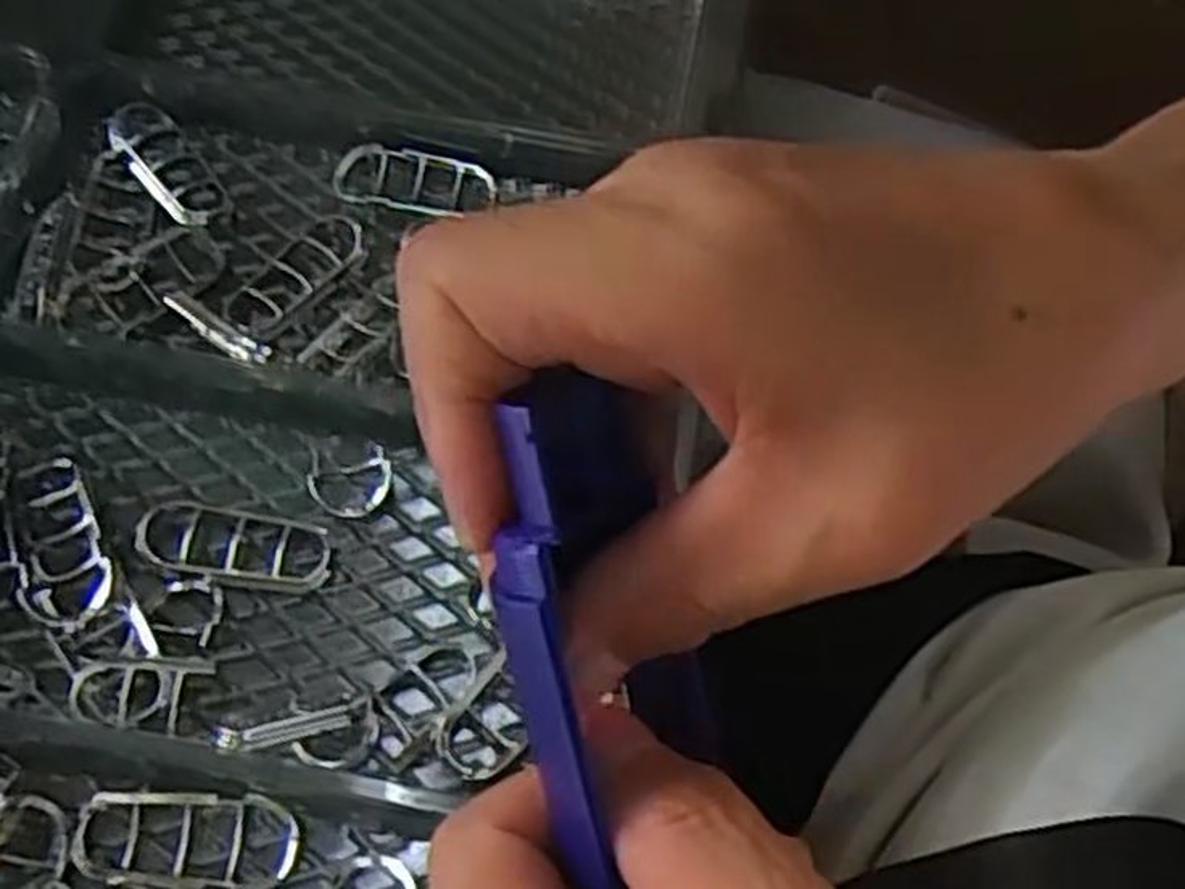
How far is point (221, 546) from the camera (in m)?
0.324
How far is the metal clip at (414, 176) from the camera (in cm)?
38.9
